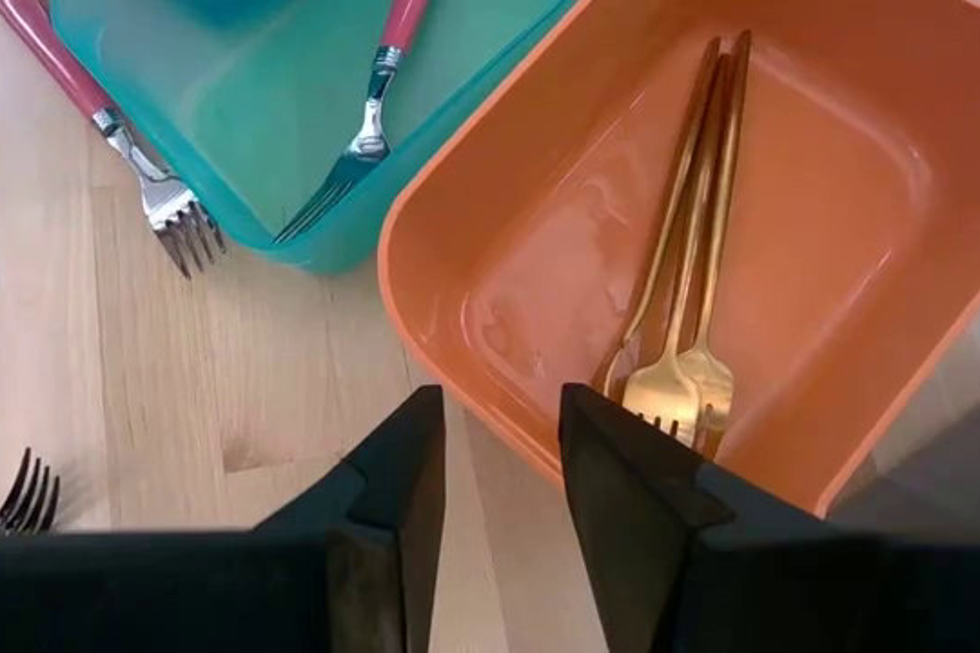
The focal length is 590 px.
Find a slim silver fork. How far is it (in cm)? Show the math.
Pixel: (24, 517)
Endpoints: (10, 492), (56, 515)
Span in pixels = sqrt((56 - 10)^2 + (515 - 492)^2) = 51 px
Actual span ≈ 2.0 cm
Depth = focal length * actual span / span in pixels = 590 * 2.0 / 51 = 23.1 cm
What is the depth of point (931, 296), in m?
0.187
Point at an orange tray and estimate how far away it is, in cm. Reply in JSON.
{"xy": [873, 233], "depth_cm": 22.2}
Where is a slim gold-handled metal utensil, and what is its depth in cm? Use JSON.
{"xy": [705, 369], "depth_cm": 20.0}
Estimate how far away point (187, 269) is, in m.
0.243
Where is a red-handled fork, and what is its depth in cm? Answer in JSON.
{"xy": [184, 225], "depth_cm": 24.4}
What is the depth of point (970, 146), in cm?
20.9
